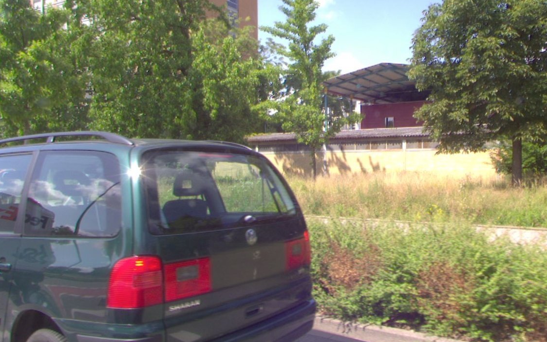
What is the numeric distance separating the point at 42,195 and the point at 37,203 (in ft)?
0.23

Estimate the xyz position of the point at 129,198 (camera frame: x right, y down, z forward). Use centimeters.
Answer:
(-75, 14, 267)

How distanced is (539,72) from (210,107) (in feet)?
42.9

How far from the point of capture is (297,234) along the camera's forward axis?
11.4 feet

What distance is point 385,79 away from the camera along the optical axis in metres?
48.5

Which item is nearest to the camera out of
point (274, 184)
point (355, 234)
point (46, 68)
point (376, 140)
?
point (274, 184)

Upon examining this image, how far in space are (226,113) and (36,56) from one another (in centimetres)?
1380

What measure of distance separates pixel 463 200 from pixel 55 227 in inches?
398

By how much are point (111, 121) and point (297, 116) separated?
9.44 metres

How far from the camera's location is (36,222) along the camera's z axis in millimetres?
3115

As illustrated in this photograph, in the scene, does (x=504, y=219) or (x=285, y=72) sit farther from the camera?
(x=285, y=72)

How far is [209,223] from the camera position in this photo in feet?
13.9

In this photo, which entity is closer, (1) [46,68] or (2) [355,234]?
(2) [355,234]

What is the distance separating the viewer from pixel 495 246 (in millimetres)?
4255

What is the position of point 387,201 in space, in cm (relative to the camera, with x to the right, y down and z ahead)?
(299, 77, 1217)

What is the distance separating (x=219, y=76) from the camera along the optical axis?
20.9m

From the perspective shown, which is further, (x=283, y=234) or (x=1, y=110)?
(x=1, y=110)

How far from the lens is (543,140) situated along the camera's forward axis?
1441 cm

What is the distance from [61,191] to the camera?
3248mm

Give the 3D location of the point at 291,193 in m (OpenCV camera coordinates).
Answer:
(0.14, 0.16, 3.72)

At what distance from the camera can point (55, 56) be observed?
1111cm

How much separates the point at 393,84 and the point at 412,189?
4001 cm

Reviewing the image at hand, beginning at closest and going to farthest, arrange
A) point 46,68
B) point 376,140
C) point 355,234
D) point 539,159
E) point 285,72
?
point 355,234 < point 46,68 < point 285,72 < point 539,159 < point 376,140
